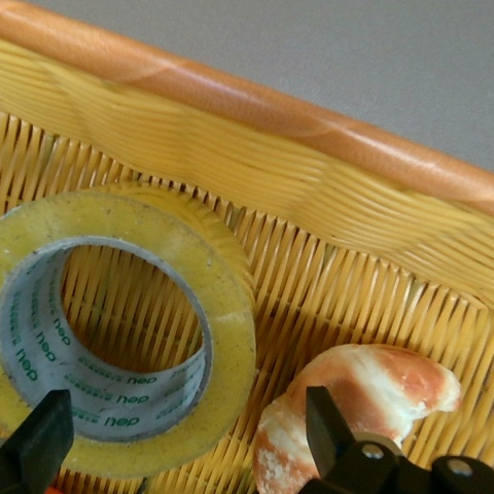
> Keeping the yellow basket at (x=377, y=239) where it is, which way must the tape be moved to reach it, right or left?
right
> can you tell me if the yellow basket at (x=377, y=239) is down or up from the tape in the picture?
up
